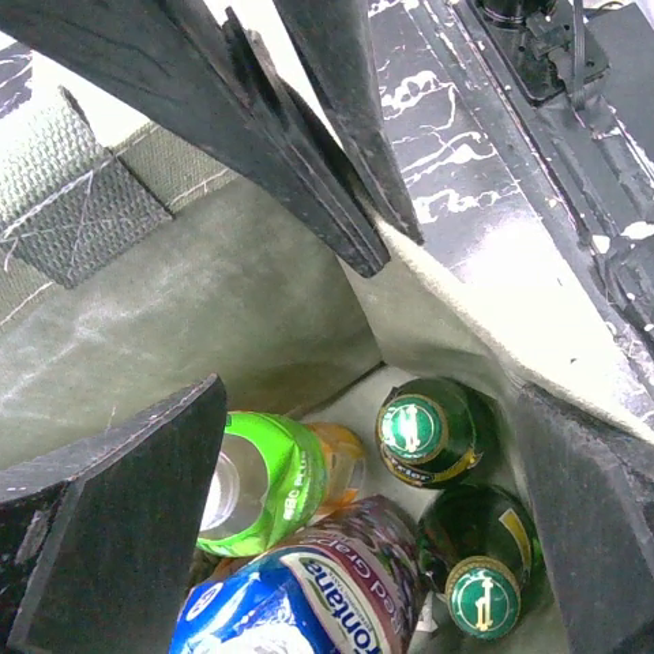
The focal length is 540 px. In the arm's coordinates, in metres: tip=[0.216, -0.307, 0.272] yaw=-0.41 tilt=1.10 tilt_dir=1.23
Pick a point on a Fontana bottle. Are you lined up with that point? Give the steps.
Fontana bottle: at (344, 585)
Where the gripper would land if lowered straight down: (393, 416)
Offset right in the picture ≈ -0.021 m
Offset up in the picture ≈ -0.066 m
Picture right, in the arm's axes = (cos(yaw), sin(yaw)) = (cos(-0.41), sin(-0.41)) = (0.917, -0.399)
Picture up, in the arm's axes = (-sin(yaw), cos(yaw)) = (0.399, 0.917)
Move = offset right · picture right + offset up · picture up = -0.021 · (0.917, -0.399) + (-0.066) · (0.399, 0.917) = (-0.046, -0.052) m
Target = tip + move = (0.216, -0.307) + (-0.046, -0.052) = (0.170, -0.359) m
Distance to move = √((-0.046)² + (-0.052)²) = 0.069 m
Lined up (within 0.02 m)? 0.069 ≥ 0.02, so no
